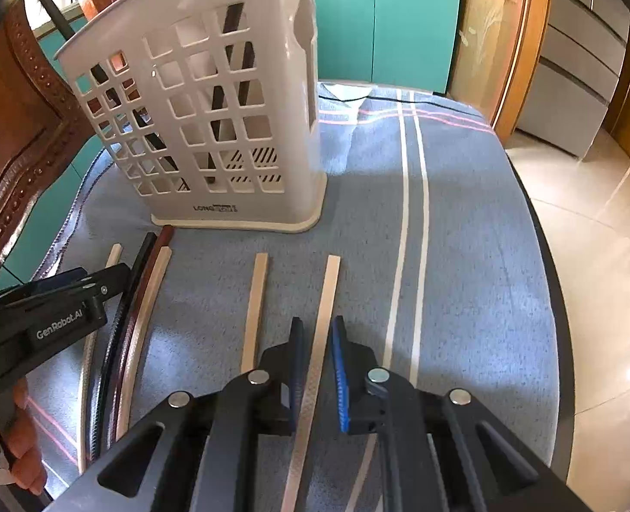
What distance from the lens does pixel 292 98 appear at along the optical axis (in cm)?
9.5

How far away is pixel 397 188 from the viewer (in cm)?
16.8

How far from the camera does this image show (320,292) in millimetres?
135

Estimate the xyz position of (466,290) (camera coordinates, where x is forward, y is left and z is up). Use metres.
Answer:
(0.124, -0.080, -0.018)

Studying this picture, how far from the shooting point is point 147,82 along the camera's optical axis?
0.268ft

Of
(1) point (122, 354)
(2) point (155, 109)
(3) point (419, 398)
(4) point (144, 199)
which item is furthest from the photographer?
(4) point (144, 199)

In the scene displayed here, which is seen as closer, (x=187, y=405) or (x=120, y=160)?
(x=187, y=405)

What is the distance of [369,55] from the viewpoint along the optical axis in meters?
1.076

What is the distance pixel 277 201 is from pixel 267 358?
0.085 metres

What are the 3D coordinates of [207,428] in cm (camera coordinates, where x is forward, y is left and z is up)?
(6.3, 3.2, -5.2)

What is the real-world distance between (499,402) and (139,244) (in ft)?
0.777

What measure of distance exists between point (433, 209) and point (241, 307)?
12.8 centimetres

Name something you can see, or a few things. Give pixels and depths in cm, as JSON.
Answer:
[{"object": "blue cloth", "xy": [474, 258], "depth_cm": 13.2}]

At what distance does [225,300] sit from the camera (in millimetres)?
135

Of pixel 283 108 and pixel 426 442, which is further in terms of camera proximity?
pixel 283 108

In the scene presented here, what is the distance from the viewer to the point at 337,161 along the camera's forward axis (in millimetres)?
190

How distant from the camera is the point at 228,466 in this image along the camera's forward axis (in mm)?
42

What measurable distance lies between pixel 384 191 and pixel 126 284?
0.180 metres
